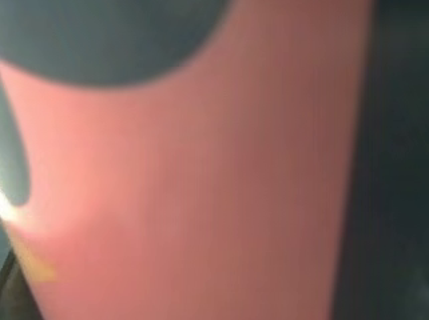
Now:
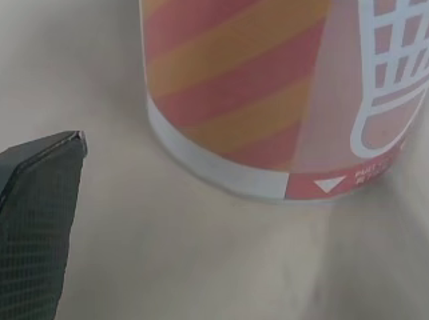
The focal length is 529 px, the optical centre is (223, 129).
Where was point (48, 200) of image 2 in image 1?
on the gripper
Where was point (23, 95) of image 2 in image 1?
out of view
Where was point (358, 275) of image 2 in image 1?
out of view
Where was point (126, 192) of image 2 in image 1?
out of view
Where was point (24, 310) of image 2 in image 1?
on the gripper
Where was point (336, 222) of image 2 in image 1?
out of view
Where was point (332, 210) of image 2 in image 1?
out of view
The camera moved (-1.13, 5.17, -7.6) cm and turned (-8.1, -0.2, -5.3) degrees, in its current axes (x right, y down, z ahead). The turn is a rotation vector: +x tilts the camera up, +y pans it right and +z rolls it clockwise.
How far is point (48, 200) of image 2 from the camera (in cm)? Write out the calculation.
Same point in image 1: it moves with the camera, so can't triangulate
Depth by eye ≈ 8.0 cm
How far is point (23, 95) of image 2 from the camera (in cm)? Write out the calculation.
Same point in image 1: out of view, so can't triangulate
Depth by eye ≈ 13.5 cm
